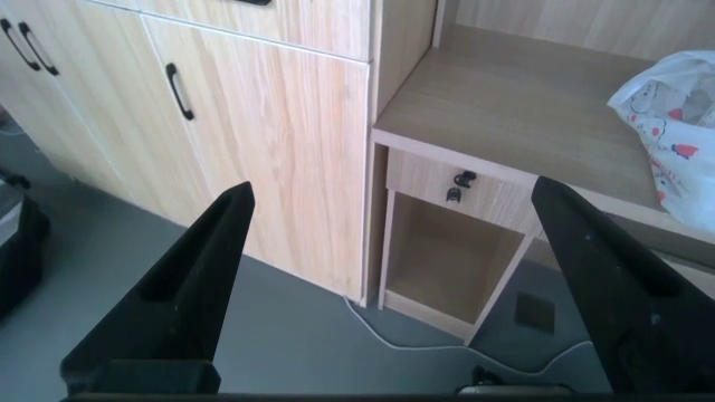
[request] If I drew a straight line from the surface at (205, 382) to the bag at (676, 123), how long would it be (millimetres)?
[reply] 613 millimetres
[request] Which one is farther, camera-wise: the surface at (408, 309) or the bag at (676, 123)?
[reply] the surface at (408, 309)
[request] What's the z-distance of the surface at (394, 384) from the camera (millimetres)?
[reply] 983 millimetres
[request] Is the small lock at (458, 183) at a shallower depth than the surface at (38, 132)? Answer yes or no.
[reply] yes
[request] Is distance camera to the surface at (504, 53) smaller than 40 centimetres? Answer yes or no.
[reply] no
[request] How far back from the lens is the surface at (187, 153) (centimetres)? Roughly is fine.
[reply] 86 centimetres
